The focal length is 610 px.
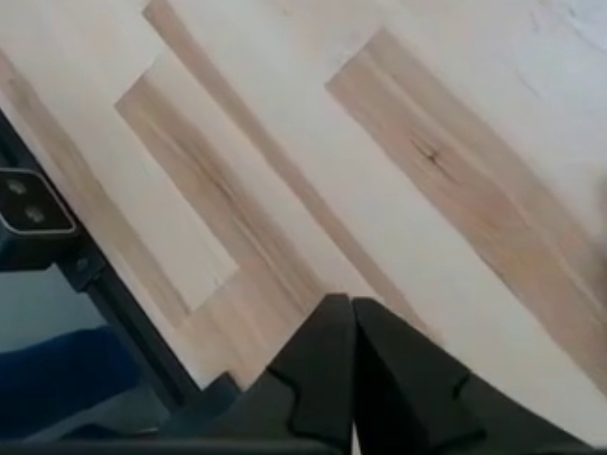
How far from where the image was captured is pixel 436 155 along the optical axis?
263 mm

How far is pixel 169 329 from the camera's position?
0.301 meters

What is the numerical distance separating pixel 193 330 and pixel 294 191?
85mm

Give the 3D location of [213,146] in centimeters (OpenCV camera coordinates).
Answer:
(-4.4, -4.0, 29.6)

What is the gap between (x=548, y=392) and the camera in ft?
0.808

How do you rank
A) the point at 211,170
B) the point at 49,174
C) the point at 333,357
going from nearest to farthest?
the point at 333,357 → the point at 211,170 → the point at 49,174

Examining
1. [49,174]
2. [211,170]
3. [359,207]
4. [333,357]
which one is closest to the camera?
[333,357]

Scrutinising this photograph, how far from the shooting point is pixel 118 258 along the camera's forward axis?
312 millimetres

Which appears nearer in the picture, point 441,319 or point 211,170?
point 441,319

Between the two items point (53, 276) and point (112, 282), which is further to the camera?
point (53, 276)

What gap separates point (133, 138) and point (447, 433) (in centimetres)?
27.8

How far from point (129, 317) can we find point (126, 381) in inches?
35.60

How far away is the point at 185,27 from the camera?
0.303 m

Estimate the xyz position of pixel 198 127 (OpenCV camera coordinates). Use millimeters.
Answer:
(-52, -50, 299)

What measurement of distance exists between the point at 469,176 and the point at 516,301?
0.182 ft

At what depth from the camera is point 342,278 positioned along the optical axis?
0.901 feet

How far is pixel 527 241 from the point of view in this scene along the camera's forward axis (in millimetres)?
250

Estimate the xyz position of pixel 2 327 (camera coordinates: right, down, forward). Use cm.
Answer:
(-68.5, 22.8, 137.2)

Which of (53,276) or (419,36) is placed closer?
(419,36)

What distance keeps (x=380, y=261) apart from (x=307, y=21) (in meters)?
0.118

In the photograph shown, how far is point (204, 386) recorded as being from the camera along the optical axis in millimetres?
290

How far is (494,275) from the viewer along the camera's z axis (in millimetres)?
254

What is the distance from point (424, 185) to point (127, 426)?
3.578ft
